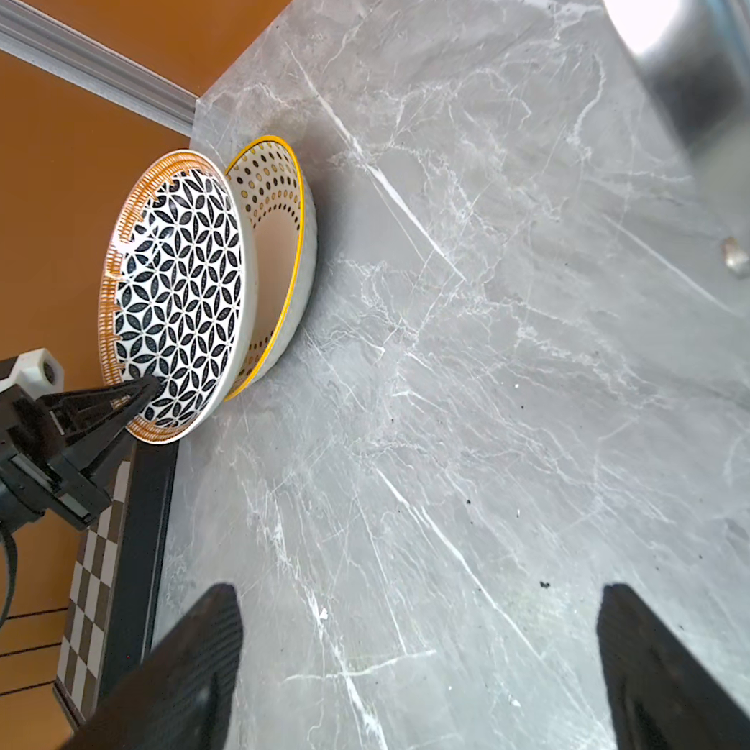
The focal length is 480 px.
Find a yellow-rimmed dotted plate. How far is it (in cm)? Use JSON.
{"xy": [272, 194], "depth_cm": 42.0}
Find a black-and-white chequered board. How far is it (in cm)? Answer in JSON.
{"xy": [94, 569], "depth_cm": 49.1}
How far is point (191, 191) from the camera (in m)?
0.385
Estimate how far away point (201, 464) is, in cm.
44.9
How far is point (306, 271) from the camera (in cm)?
33.8
